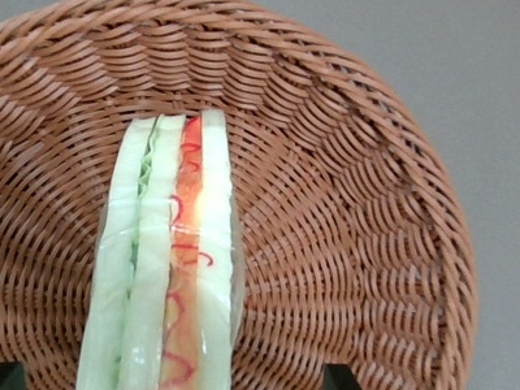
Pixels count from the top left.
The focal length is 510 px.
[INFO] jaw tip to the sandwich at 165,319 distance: 1.7 cm.
